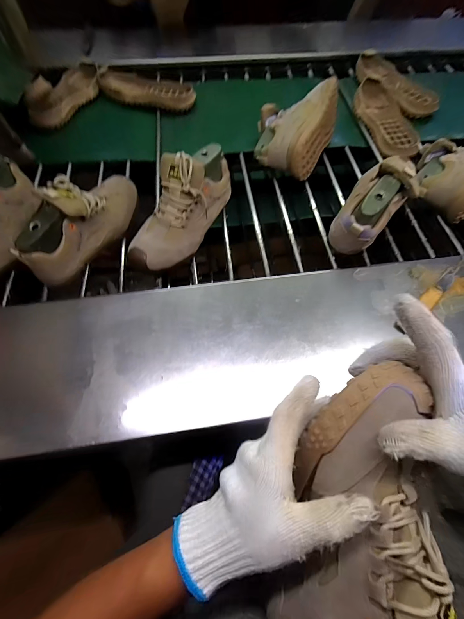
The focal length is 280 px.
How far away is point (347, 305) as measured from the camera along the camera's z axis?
1.640ft

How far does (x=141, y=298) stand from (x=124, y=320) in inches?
1.87

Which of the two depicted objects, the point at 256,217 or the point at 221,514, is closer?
the point at 221,514

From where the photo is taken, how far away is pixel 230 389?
42.2cm

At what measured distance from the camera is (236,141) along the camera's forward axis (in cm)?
75.5

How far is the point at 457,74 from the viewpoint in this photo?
95.3 centimetres

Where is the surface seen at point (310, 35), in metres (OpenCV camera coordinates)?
(0.287, -1.001, 1.025)

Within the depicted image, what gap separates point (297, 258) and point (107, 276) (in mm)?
556

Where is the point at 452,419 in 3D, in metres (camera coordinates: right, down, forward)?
(0.178, 0.089, 0.226)

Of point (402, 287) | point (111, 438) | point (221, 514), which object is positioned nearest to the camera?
point (221, 514)

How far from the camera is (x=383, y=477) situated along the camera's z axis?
0.238 meters

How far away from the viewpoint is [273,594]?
0.886 feet

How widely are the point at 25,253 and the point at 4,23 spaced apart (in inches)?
33.47

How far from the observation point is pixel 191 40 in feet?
3.251

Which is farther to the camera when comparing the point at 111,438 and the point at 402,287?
the point at 402,287

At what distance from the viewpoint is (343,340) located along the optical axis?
18.22 inches

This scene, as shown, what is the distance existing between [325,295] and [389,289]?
0.390 feet

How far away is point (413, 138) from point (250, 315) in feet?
2.244

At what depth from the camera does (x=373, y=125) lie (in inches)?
29.91

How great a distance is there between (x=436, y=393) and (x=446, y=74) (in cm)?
124.4

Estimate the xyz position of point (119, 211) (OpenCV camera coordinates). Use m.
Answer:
(-0.224, -0.195, 0.561)

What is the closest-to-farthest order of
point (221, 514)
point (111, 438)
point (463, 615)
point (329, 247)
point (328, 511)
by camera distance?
point (328, 511), point (221, 514), point (111, 438), point (329, 247), point (463, 615)

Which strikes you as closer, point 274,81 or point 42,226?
point 42,226
